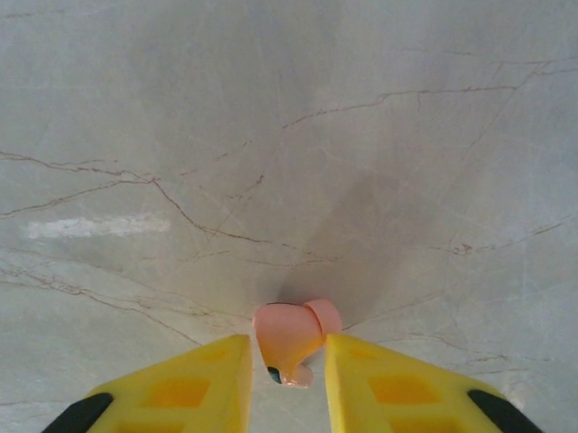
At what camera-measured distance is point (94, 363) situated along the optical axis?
103 mm

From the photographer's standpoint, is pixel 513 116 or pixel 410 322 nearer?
pixel 513 116

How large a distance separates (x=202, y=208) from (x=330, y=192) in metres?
0.03

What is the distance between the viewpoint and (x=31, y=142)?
0.08 m

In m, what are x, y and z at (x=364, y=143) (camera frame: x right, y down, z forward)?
(0.017, -0.016, 0.081)

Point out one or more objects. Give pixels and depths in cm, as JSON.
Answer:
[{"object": "marbled tabletop", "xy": [286, 129], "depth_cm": 7.9}]

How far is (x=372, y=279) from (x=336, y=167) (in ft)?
0.11

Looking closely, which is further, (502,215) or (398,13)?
(502,215)

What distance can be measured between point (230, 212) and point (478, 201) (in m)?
0.06

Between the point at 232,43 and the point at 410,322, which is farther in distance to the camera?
the point at 410,322

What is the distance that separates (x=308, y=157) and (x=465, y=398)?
0.05 meters

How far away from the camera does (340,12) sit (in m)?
0.07

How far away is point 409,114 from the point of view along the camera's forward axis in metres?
0.08

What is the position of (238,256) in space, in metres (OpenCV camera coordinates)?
(-0.012, 0.010, 0.091)

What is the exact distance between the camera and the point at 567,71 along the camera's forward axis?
0.08 metres

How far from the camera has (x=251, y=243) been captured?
0.295 ft

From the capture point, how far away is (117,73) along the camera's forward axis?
7.1 cm

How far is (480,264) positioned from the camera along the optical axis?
9.8cm
